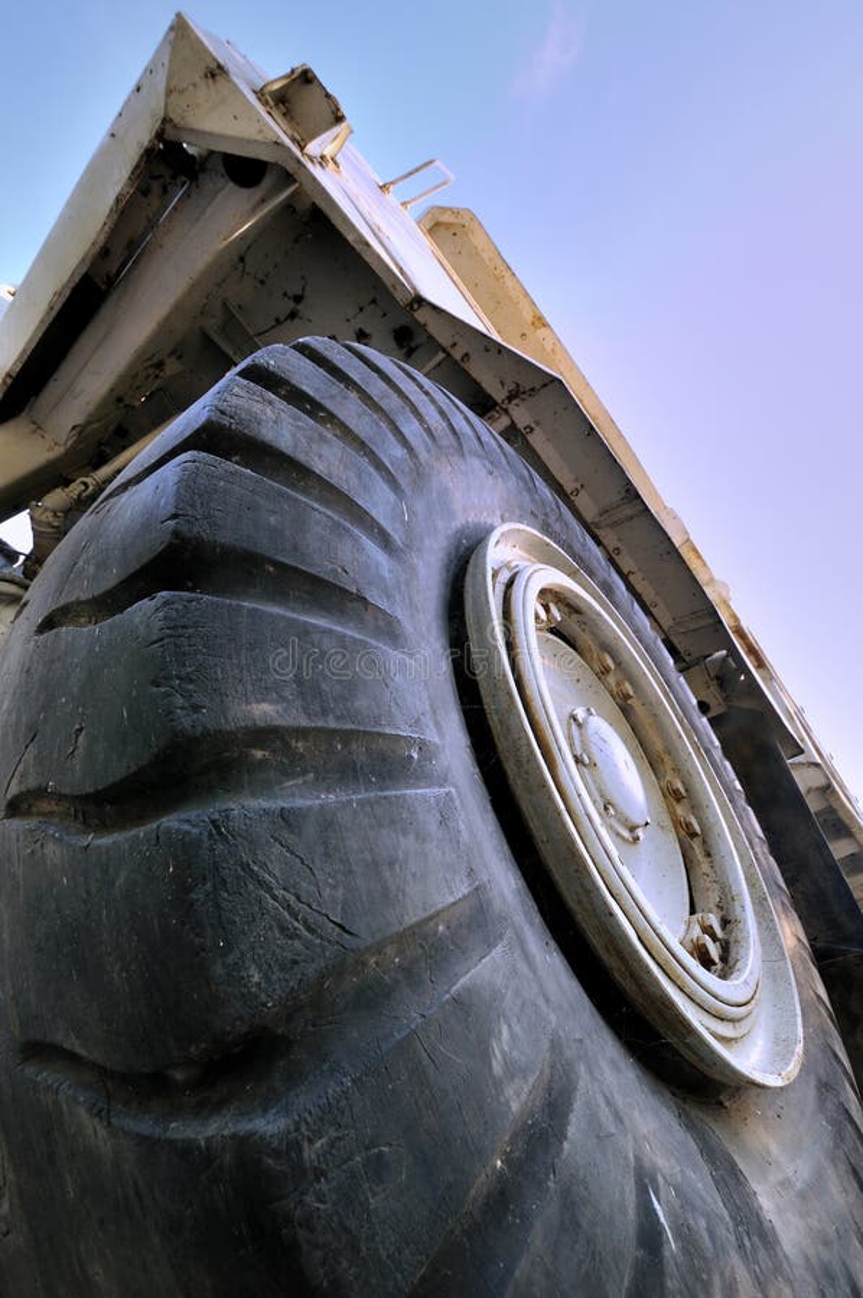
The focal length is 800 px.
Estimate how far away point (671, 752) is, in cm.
148.7
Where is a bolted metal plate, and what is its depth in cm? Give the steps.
Location: (631, 814)
Edge pixels: (492, 532), (765, 1082)
Size in the image = √((765 - 492)² + (1082 - 532)²) = 614 px
Actual size ≈ 88.0 cm
Distance from the camera = focal length × actual size / size in the image = 800 × 88.0 / 614 = 114.7 cm
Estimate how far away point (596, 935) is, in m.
0.833
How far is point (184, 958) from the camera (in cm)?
50.2
